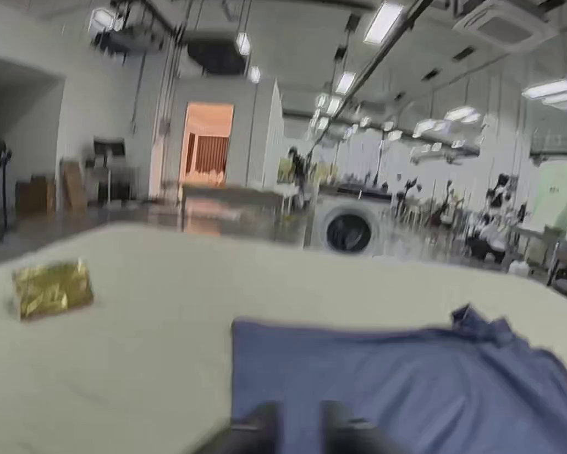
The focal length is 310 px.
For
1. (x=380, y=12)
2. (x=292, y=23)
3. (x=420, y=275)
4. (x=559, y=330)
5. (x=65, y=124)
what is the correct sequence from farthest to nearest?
(x=292, y=23)
(x=65, y=124)
(x=380, y=12)
(x=420, y=275)
(x=559, y=330)

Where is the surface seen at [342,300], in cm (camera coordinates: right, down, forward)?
(14.2, 17.5, 71.9)

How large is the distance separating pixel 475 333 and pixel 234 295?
0.53m

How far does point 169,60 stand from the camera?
20.033ft

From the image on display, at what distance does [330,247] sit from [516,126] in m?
6.94

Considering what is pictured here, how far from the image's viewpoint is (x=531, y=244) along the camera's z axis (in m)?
4.88

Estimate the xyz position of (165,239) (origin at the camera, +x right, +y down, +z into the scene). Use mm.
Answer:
(-430, 37, 1090)

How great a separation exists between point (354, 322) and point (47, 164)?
18.976 feet

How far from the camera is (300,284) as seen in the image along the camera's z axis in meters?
0.79

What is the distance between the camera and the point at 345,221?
239.9cm

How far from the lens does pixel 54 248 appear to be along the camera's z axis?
2.638ft

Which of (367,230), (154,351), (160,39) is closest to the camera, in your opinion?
(154,351)

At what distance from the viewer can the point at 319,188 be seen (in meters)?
2.30

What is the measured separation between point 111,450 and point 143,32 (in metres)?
6.64

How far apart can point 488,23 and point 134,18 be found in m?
6.05

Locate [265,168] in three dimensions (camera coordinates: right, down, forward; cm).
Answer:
(-43.3, -139.8, 731.3)

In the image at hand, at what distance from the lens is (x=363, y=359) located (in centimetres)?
46.4

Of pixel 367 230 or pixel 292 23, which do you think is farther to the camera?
pixel 292 23

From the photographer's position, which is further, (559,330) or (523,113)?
(523,113)

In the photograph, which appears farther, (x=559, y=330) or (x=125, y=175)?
(x=125, y=175)

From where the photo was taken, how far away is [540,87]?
162.24 inches

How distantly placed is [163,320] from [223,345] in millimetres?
130

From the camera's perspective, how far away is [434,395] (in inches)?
14.66
